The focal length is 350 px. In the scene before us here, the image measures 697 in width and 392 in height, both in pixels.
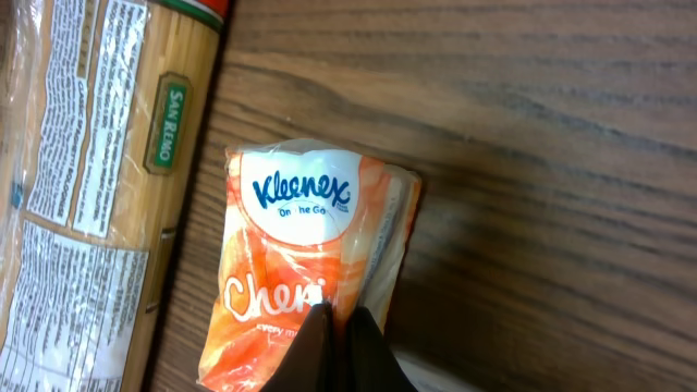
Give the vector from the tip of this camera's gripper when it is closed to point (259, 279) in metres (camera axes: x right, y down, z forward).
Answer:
(-0.022, -0.013, -0.004)

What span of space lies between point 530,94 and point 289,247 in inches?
2.97

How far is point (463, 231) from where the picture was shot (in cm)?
10.0

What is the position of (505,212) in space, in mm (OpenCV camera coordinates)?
(44, 5, 96)

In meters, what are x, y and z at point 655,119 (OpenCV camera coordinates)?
(0.075, -0.018, 0.085)

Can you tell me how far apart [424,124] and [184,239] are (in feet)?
0.326

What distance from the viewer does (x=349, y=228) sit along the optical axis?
83 mm

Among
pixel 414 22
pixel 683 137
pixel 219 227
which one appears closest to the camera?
pixel 683 137

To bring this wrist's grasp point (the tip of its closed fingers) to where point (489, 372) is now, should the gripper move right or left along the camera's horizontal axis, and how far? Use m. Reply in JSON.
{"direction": "right", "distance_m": 0.040}

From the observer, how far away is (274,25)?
0.123 metres

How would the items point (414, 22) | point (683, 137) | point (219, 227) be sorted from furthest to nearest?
point (219, 227) > point (414, 22) > point (683, 137)

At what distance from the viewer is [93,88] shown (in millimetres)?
109

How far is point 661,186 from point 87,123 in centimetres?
16.1

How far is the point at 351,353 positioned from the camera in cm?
7.2

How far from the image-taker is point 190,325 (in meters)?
0.136

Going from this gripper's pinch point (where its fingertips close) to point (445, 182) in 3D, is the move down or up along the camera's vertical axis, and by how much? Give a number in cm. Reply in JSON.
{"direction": "up", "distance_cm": 3.8}

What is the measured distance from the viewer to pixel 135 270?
0.120 m

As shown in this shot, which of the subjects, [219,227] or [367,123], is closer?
[367,123]

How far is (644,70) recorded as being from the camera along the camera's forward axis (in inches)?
3.37

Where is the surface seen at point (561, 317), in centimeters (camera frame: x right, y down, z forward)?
(5.6, 3.2, 9.2)

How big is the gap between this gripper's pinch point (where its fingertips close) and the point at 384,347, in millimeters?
27

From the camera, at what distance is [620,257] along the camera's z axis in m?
0.087

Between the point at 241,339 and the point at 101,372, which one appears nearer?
the point at 241,339

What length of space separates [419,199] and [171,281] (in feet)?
0.338

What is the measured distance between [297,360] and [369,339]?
1.6cm

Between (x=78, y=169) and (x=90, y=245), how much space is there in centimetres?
2.5
